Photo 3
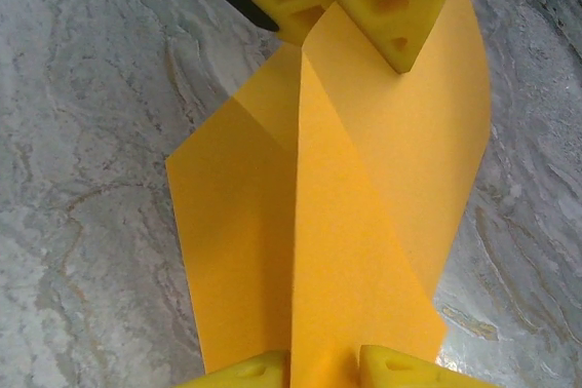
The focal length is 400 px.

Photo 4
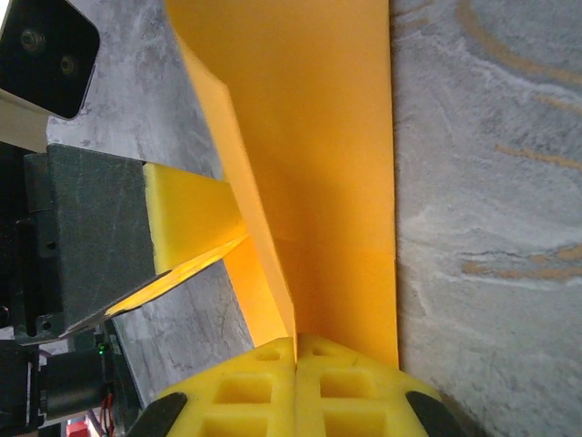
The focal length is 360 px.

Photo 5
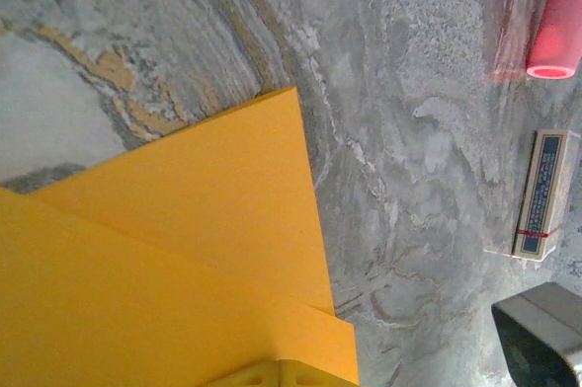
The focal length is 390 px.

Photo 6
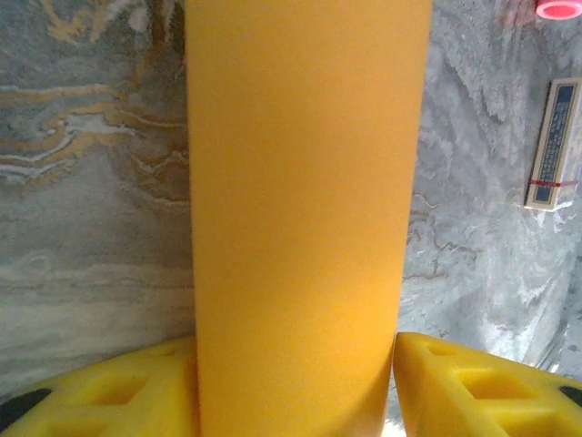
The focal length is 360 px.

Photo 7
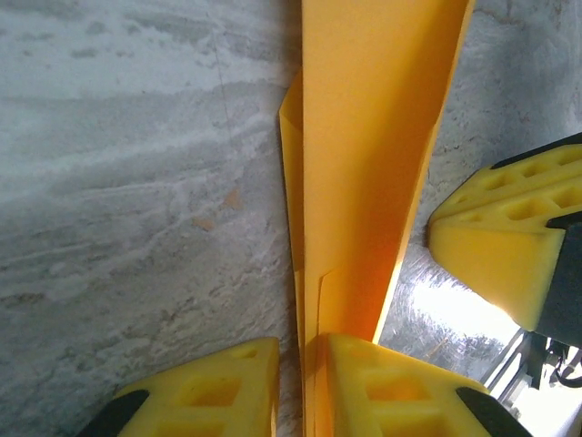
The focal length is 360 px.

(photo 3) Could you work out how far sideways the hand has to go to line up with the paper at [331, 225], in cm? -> right by 0.1
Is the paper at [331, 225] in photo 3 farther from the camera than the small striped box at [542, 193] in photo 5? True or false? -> false
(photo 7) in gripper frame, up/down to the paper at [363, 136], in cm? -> up by 5.1
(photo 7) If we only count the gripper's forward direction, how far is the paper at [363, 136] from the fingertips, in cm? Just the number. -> 2.3
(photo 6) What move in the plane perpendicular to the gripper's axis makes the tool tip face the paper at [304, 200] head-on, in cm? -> right by 0.0; up by 4.7
